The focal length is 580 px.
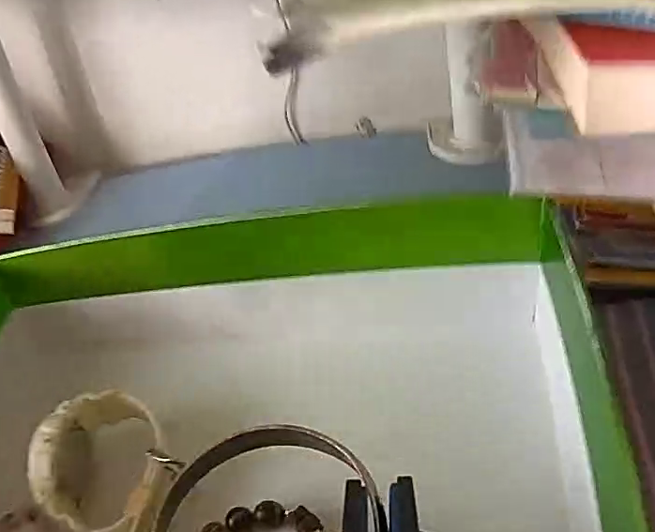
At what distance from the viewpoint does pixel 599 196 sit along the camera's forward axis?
0.205m

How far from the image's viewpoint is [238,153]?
48.7 cm

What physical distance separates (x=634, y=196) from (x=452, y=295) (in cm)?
8.9

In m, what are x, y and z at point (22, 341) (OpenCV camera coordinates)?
(-0.166, 0.035, 0.280)

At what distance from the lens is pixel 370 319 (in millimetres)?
258

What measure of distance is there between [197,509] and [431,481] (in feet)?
0.306

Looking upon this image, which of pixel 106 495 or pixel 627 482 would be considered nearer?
pixel 627 482

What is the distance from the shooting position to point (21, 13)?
413 mm

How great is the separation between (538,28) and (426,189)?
175 mm

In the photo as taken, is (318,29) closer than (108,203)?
Yes

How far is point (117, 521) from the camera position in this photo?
0.670 ft

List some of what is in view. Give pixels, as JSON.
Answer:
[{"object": "thin silver bangle", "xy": [259, 440]}]

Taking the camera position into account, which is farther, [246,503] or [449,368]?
[449,368]

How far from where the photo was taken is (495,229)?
228 millimetres

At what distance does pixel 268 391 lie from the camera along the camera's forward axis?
25.4 cm

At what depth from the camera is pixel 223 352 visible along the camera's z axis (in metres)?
0.274

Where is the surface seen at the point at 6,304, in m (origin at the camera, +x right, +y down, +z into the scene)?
(-0.174, 0.015, 0.278)

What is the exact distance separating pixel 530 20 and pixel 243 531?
235 mm
